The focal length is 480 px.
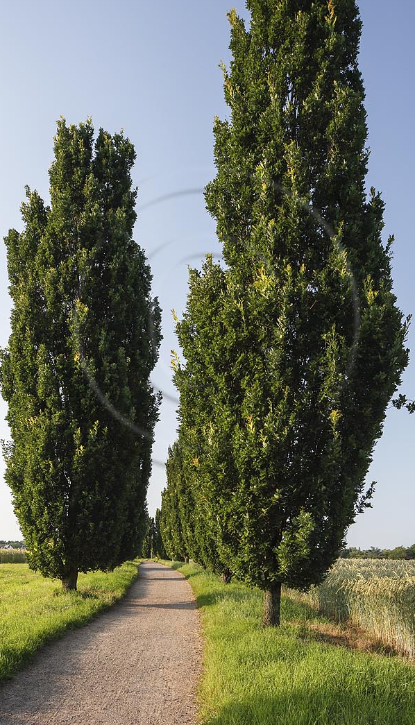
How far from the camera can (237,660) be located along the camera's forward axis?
25.6 ft

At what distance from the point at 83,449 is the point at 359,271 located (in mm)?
9692

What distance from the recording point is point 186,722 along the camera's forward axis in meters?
6.21

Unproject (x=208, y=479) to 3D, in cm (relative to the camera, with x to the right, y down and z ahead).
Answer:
(2, 258, 1087)

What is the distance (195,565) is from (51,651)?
29622mm

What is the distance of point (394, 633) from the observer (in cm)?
1089

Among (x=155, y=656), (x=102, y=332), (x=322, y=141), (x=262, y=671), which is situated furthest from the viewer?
(x=102, y=332)

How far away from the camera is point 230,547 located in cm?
1079

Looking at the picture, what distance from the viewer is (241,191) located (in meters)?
11.7

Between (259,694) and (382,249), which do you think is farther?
(382,249)

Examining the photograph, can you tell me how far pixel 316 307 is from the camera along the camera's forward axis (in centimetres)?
1046

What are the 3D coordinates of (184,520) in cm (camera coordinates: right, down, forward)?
(-171, 1144, 3570)

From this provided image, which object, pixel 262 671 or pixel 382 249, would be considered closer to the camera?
pixel 262 671

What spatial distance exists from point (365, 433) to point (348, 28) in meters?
10.2

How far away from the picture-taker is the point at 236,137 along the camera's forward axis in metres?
11.8

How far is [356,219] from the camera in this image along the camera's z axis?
1108 cm

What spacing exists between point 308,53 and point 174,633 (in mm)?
14361

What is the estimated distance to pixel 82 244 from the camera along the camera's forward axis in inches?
676

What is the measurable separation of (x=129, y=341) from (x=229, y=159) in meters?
8.15

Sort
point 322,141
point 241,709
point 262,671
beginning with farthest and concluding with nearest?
point 322,141, point 262,671, point 241,709

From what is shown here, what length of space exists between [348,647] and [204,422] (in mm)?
5282

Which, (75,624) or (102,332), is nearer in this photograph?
(75,624)

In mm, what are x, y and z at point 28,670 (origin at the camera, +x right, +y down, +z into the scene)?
(-2992, 5108, 8248)
